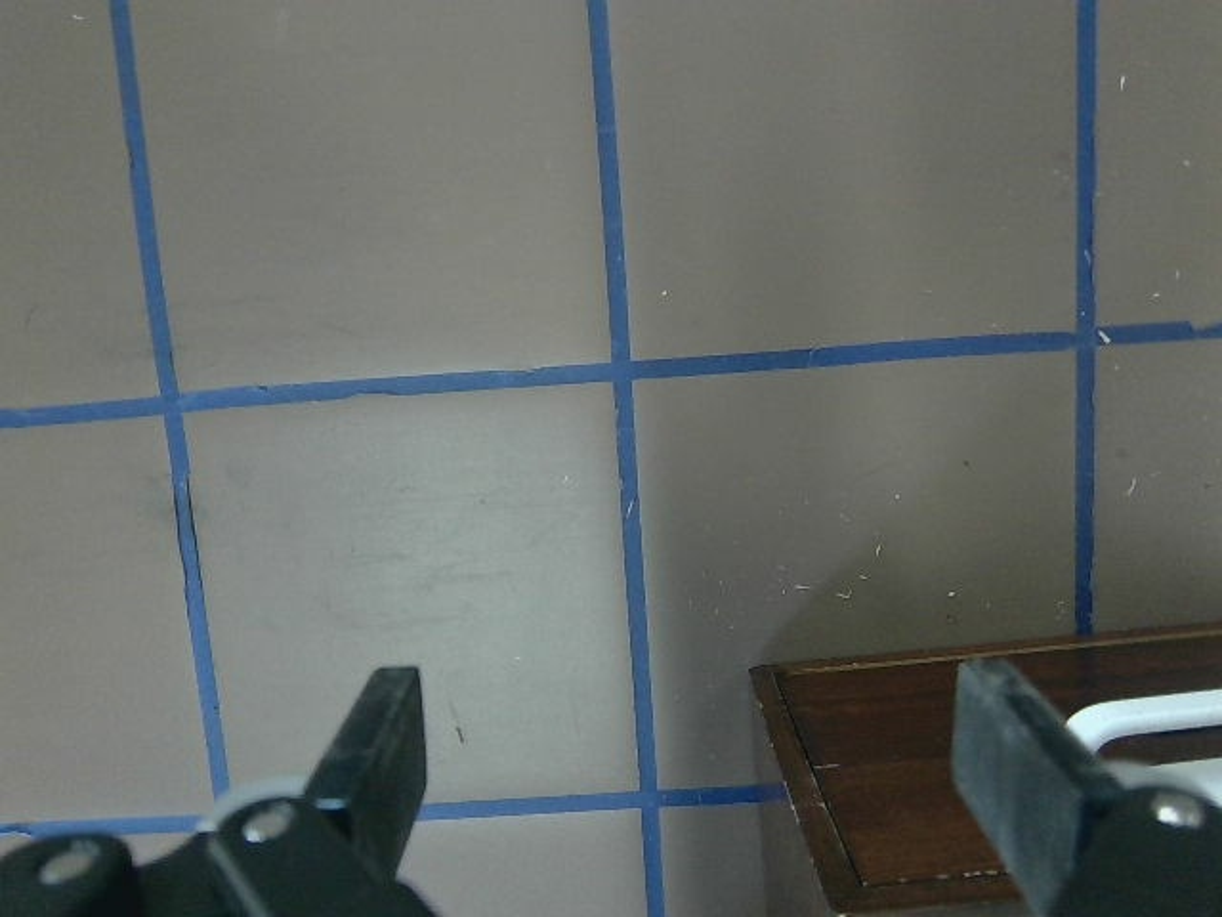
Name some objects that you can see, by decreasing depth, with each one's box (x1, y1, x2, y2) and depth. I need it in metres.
- brown wooden box: [752, 625, 1222, 913], 0.377 m
- white plastic handle: [1067, 690, 1222, 753], 0.309 m

